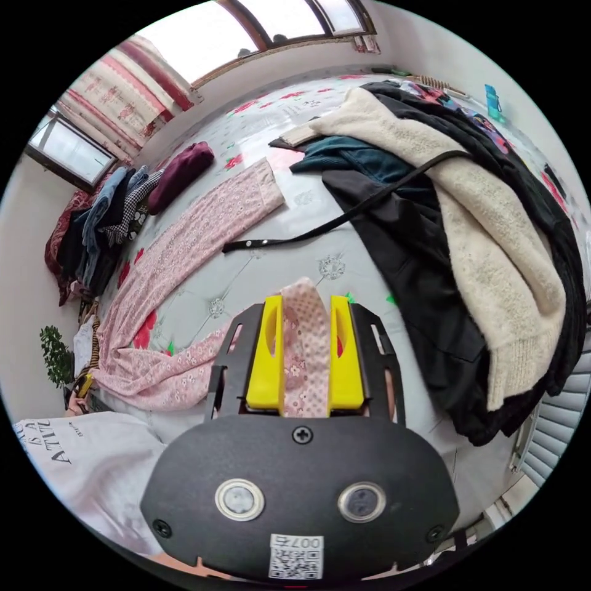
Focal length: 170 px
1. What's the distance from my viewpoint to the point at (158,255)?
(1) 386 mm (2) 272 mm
1
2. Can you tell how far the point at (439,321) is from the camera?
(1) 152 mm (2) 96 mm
1
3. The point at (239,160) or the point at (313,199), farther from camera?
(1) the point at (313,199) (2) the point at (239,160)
2
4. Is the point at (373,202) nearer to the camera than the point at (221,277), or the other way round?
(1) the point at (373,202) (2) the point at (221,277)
1
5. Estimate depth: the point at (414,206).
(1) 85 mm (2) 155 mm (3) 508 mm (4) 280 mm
2
